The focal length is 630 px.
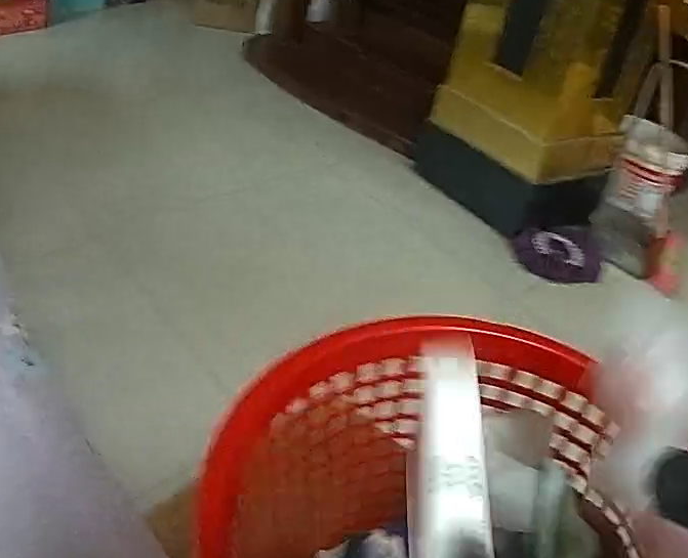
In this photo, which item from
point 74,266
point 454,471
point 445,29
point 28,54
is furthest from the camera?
point 28,54

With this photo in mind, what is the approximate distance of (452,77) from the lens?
192.6cm

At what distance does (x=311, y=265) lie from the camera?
5.517 feet

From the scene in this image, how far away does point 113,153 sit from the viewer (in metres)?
2.08

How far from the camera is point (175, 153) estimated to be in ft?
6.93

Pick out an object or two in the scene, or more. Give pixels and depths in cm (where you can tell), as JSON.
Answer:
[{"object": "flat white box", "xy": [456, 527]}, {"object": "tiled floor", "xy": [236, 200], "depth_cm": 190.1}, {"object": "gold pillar", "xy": [543, 15], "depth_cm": 160.8}, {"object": "red mesh basket", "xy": [277, 445]}]

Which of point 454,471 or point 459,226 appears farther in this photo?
point 459,226

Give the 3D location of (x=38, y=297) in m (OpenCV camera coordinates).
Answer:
(-0.776, 0.018, 1.470)

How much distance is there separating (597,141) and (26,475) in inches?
77.96

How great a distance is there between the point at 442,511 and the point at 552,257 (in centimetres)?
180.6

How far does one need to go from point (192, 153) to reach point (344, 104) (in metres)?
0.68

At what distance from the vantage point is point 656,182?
1953 mm

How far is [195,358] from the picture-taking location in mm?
1368

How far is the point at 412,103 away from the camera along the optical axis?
236.3 centimetres

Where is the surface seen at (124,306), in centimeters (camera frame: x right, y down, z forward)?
(-53.5, 5.2, 147.3)

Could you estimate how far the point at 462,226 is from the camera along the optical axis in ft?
6.41

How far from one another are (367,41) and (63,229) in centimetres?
166.2

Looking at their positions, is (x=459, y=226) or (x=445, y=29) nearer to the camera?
(x=459, y=226)
